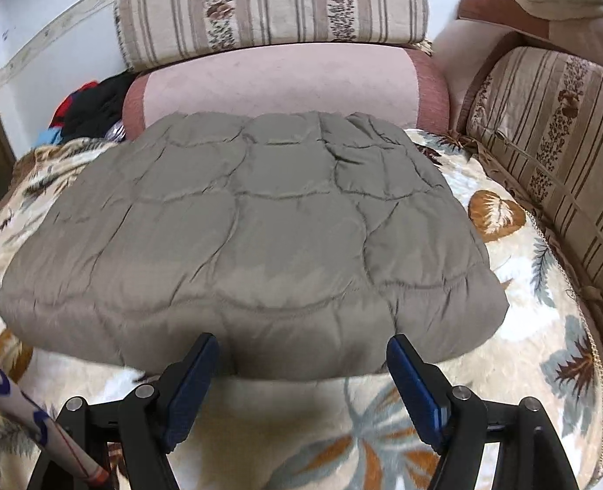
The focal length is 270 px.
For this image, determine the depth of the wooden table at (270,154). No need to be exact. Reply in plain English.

I can't answer that: there isn't a wooden table in the photo.

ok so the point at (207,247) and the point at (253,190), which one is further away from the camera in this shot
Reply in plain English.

The point at (253,190) is farther.

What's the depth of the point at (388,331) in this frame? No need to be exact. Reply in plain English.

The camera is 15 cm from the point at (388,331).

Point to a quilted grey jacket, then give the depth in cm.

(255,243), 18 cm

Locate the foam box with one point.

I don't see any foam box in this image.

